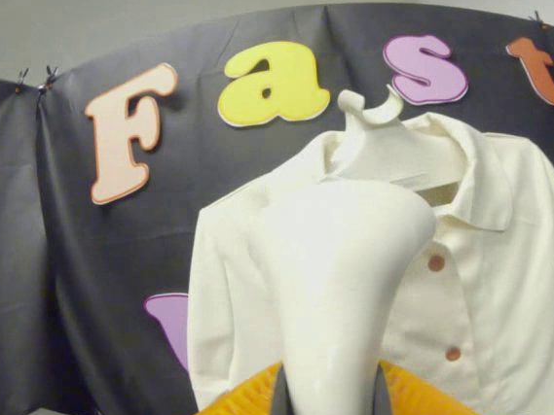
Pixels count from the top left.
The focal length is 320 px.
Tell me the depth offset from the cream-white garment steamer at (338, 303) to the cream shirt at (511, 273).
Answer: Approximately 11.0cm.
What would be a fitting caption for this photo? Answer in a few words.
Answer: Steaming a hanging garment
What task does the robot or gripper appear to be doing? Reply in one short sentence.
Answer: It seems to be steaming a garment on a hanger with a handheld device.
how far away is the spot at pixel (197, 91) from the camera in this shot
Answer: Roughly 65.9cm from the viewpoint.
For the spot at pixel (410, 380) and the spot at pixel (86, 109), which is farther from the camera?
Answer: The spot at pixel (86, 109), by depth.
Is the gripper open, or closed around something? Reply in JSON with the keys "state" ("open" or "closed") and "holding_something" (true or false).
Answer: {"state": "closed", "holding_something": true}
